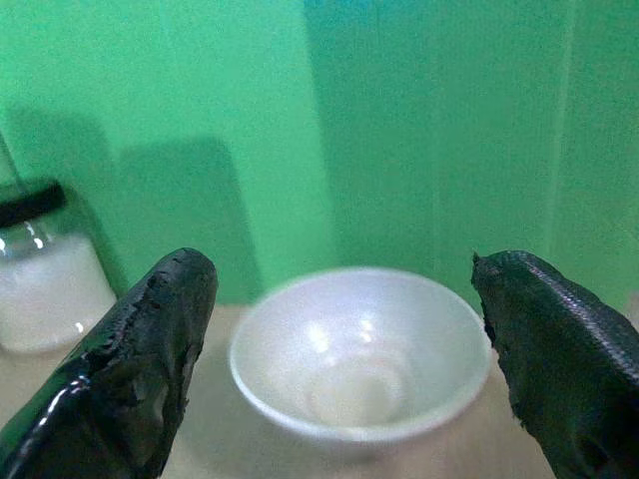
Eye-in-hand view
**Would the spot at pixel (x=534, y=334) be farther from the viewpoint than the bowl at (x=357, y=351)?**
No

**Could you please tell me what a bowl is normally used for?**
A bowl is normally used for holding or serving food.

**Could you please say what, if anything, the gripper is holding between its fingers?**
The gripper doesn't appear to be holding anything, as its fingers are wide open.

**I'd like to know which is nearer the camera: the spot at pixel (x=135, y=134) or the spot at pixel (x=358, y=338).**
spot at pixel (x=358, y=338)

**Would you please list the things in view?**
In view are a white bowl, a clear jar with a black lid and white contents, two dark gripper fingers, a pale surface and a green background.

